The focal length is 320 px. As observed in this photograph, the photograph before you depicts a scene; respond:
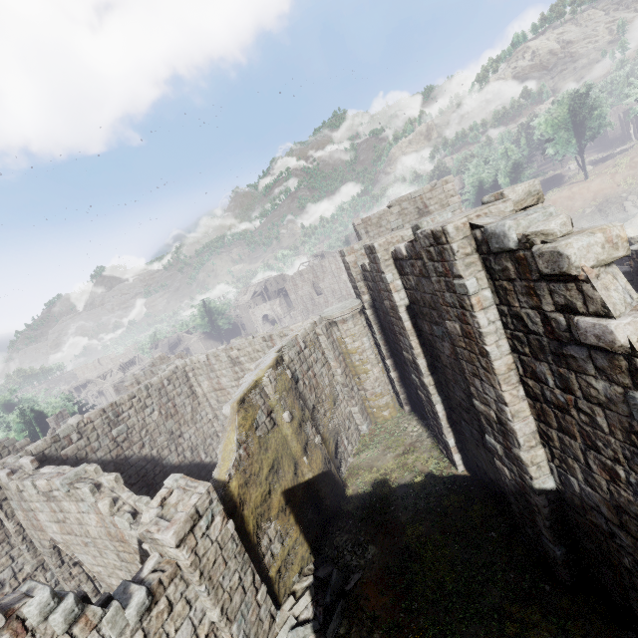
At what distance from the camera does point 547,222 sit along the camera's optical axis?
429cm

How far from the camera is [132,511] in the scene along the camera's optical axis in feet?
27.7

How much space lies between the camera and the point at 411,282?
921cm

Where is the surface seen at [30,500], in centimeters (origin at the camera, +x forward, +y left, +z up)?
(1051, 951, -599)

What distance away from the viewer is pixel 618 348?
3.78 metres

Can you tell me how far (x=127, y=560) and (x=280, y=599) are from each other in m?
4.48

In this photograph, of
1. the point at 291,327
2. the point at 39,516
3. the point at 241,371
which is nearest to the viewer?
the point at 39,516

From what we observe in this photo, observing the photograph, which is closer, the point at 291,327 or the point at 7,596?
the point at 7,596

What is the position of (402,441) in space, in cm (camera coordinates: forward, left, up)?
(1390, -363, -532)

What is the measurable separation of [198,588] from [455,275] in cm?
852

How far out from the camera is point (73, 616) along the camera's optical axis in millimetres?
5262

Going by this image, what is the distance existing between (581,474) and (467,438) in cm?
479

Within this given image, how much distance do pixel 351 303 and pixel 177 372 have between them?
11.4 meters

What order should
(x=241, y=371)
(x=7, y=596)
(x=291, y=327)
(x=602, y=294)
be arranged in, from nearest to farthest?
(x=602, y=294)
(x=7, y=596)
(x=291, y=327)
(x=241, y=371)

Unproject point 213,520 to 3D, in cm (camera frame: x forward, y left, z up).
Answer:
(752, 248, -476)

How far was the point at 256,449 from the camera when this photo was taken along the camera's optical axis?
9641mm

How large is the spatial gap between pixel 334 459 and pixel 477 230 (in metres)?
11.0

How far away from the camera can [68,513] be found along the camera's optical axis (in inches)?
379

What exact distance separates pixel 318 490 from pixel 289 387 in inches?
152

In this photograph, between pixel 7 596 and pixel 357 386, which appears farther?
pixel 357 386

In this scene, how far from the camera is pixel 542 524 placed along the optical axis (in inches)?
264

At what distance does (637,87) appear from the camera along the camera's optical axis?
43406mm

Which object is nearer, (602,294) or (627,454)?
(602,294)
